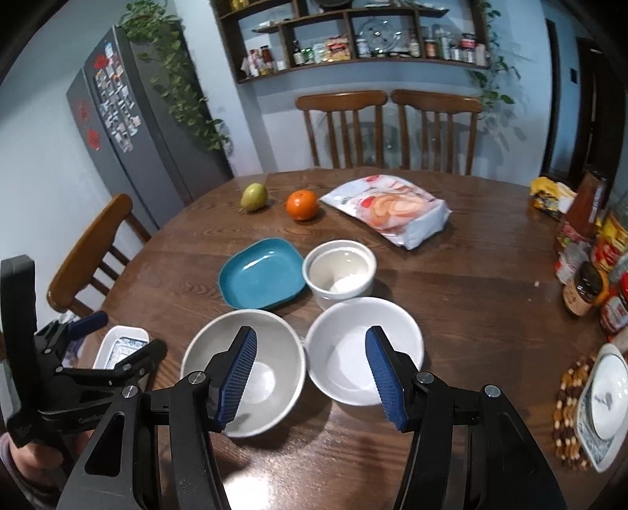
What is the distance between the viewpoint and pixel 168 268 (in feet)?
1.48

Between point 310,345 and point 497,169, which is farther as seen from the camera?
point 497,169

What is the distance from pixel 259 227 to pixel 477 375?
444 mm

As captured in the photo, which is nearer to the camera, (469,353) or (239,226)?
(469,353)

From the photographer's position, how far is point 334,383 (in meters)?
0.24

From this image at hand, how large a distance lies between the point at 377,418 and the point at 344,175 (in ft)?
1.69

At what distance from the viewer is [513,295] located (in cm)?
25.7

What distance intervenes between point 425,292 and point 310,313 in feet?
0.52

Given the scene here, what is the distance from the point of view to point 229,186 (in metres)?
0.66

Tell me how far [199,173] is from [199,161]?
0.07 meters

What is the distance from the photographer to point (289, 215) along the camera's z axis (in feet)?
1.47

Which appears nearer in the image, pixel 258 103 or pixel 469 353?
pixel 469 353

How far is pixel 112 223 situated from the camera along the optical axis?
545mm

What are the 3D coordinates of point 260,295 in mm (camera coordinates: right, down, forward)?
(-75, 39, 349)

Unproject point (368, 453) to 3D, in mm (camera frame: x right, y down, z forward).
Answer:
(57, 185, 185)

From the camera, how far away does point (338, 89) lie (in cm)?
103.1

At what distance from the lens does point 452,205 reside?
0.41 m

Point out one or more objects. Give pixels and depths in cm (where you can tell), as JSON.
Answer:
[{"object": "small white bowl", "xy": [342, 353], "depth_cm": 26.6}, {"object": "square plate", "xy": [118, 345], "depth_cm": 31.8}, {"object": "beaded mat", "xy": [566, 418]}, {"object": "large bowl", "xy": [275, 365], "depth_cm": 26.3}]
